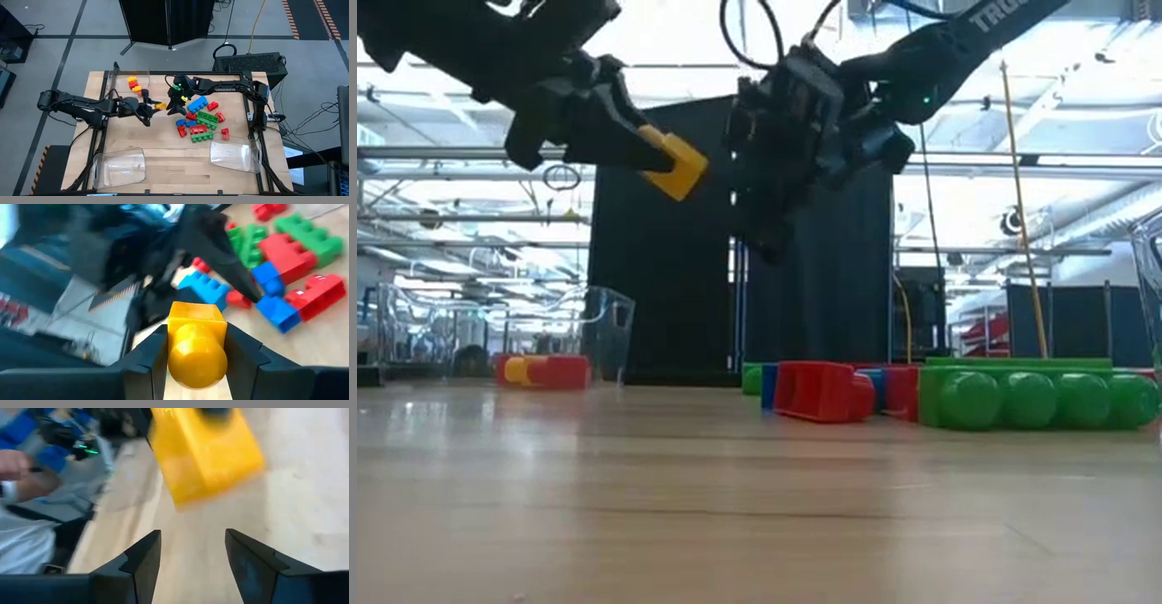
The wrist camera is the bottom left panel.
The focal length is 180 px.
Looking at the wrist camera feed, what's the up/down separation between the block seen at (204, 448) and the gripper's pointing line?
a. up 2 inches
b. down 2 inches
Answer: a
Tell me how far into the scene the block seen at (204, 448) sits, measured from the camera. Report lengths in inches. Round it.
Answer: 3 inches
